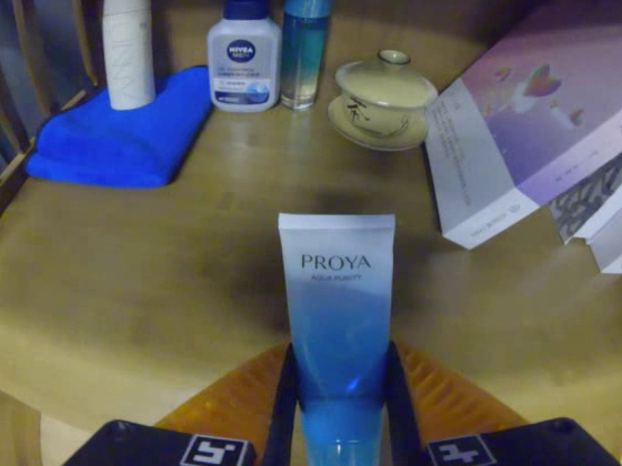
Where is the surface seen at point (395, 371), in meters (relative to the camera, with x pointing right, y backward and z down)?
(0.031, -0.123, 0.061)

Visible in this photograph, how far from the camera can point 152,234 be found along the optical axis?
209 mm

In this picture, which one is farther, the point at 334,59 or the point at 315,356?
the point at 334,59

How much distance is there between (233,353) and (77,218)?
0.492ft

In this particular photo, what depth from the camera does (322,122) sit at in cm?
29.0

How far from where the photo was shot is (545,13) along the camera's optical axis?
6.39 inches

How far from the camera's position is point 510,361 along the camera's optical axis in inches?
6.74

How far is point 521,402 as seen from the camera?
15.5 centimetres

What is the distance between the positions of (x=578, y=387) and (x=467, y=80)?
268 mm

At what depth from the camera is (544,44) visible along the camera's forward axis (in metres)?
0.159

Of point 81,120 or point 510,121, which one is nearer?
point 510,121

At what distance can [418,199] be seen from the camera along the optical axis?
0.243 metres

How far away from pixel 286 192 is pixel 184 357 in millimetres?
137

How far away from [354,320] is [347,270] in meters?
0.022

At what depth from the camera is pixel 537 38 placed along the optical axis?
0.168m

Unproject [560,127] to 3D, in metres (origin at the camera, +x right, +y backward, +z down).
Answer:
(0.124, -0.139, -0.059)

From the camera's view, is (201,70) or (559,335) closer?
(559,335)

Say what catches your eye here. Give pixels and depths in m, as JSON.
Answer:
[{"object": "folded blue cloth", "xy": [126, 134], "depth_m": 0.236}, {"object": "wooden countertop", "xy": [126, 290], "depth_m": 0.184}, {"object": "slim blue bottle", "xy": [303, 43], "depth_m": 0.250}, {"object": "white pump bottle", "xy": [128, 29], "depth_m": 0.234}, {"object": "saucer", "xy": [377, 143], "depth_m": 0.268}]
